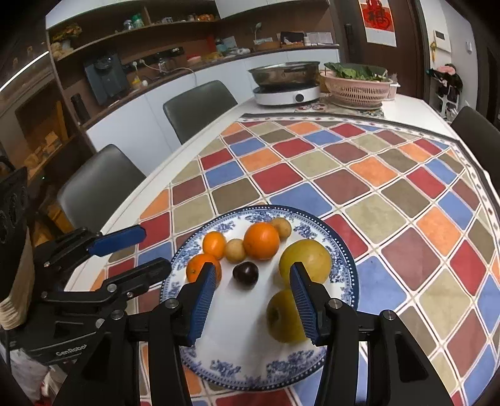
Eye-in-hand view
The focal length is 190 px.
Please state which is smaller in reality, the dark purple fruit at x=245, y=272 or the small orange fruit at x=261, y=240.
the dark purple fruit
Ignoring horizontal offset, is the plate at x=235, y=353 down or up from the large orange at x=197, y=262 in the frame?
down
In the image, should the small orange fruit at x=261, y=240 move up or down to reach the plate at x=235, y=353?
down
